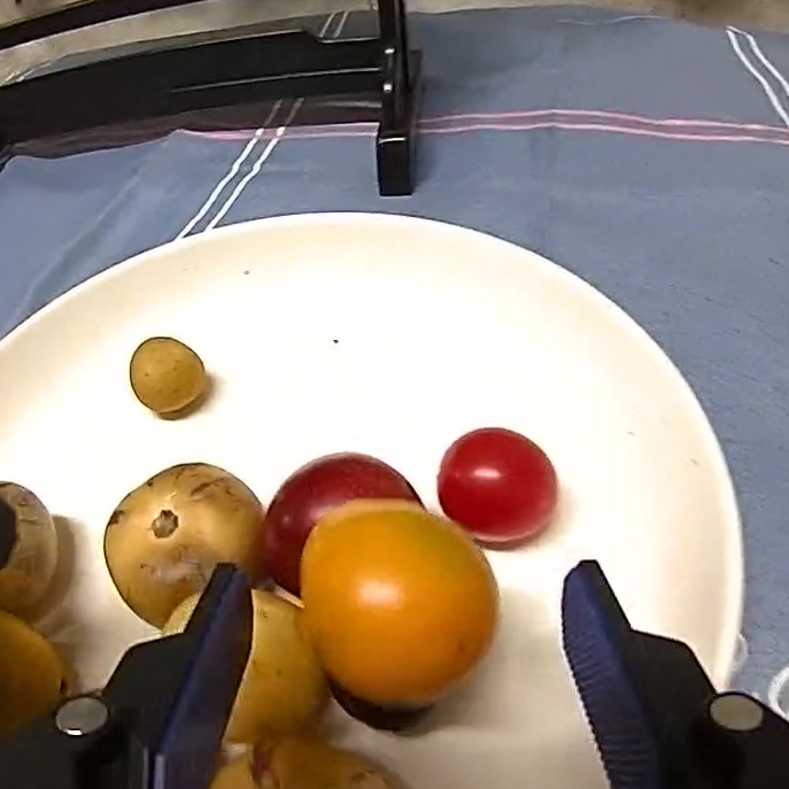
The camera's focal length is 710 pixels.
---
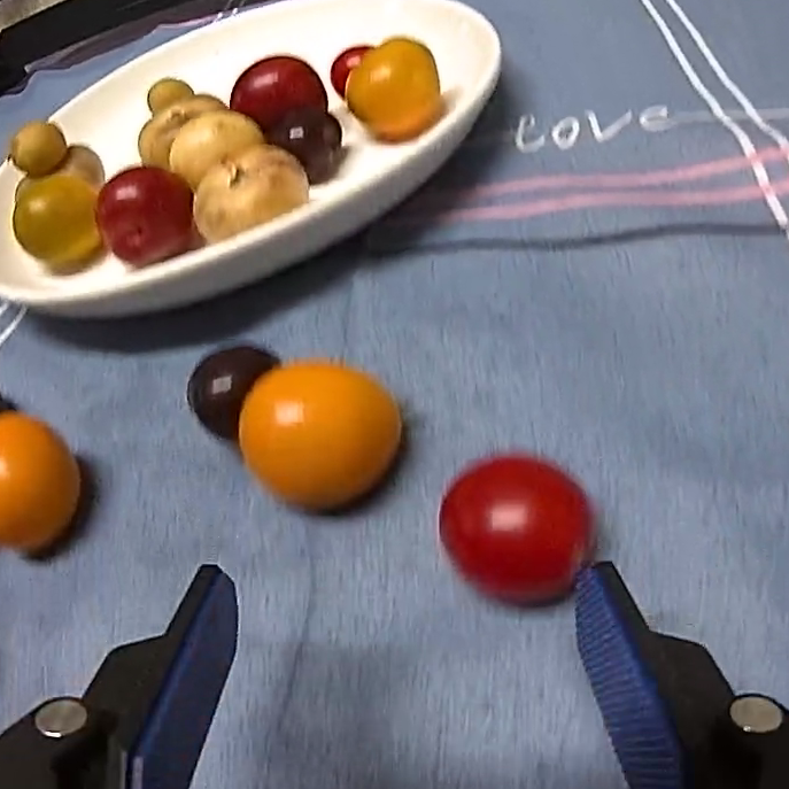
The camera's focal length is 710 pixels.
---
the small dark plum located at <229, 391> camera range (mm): 182
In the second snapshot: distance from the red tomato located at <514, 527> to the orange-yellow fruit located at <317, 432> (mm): 51
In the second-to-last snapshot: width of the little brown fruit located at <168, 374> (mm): 29
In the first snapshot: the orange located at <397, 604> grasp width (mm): 39
